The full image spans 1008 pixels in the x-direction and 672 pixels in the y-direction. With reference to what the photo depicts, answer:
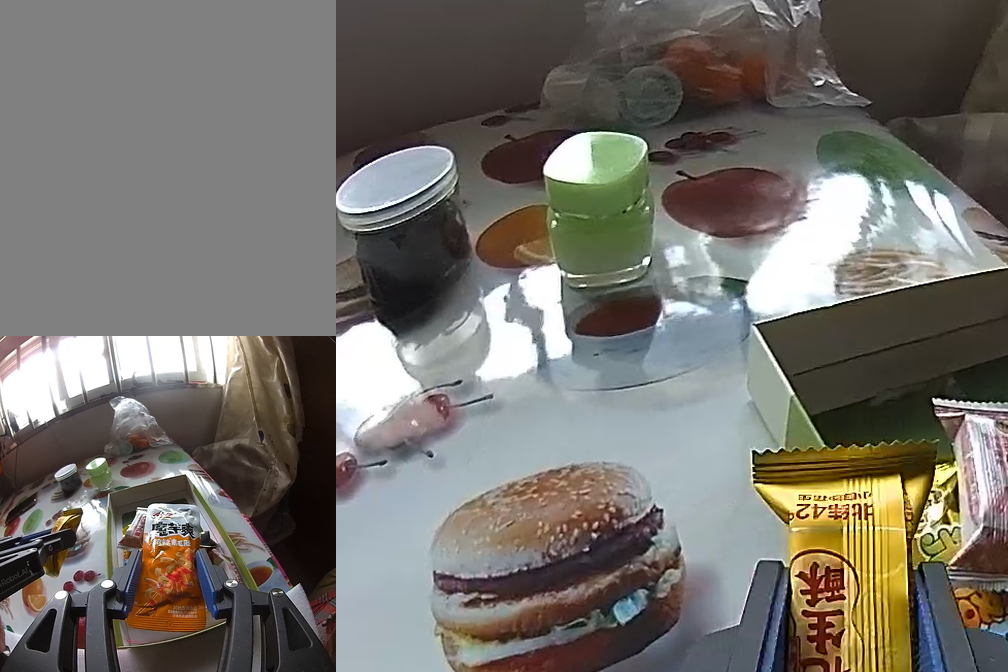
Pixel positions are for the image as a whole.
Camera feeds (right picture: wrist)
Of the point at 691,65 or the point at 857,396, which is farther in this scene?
the point at 691,65

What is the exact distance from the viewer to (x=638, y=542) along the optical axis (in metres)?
0.215

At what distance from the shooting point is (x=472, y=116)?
0.533 metres

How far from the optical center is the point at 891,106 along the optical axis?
65.3cm

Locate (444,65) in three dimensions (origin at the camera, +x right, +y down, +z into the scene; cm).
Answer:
(-21.4, -23.8, 50.3)

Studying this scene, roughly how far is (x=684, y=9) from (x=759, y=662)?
428mm

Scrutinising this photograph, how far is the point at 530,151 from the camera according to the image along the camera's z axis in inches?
17.56

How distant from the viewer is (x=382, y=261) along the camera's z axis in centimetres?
31.0

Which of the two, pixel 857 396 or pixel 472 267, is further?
pixel 472 267

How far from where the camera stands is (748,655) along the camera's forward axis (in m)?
0.084

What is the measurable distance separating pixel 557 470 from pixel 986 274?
20.4 cm

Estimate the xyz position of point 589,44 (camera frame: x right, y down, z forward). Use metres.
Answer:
(-0.072, -0.216, 0.440)

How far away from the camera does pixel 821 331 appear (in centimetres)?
24.9

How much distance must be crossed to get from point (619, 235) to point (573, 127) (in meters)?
0.209

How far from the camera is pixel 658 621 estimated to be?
192mm

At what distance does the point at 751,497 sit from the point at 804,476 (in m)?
0.108

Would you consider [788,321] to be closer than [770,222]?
Yes
